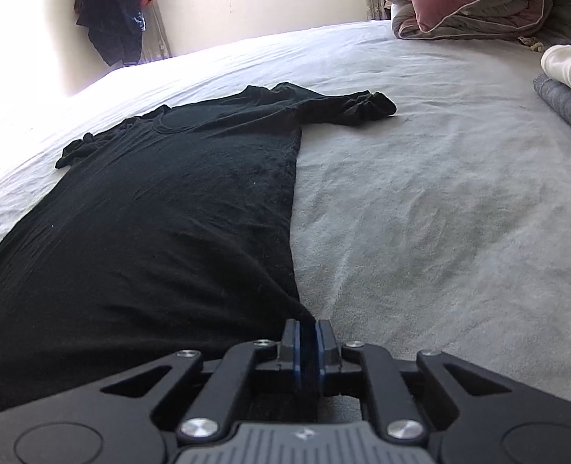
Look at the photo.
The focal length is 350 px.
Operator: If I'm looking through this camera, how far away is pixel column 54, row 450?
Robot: Maybe 0.04 meters.
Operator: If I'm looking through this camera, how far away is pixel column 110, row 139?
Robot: Maybe 0.54 meters.
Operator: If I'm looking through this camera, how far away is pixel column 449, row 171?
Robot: Maybe 0.25 meters.
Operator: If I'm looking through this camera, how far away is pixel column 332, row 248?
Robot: Maybe 0.21 meters.
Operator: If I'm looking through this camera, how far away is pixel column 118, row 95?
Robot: Maybe 0.99 meters.
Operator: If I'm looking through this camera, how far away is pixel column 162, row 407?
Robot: Maybe 0.06 meters.
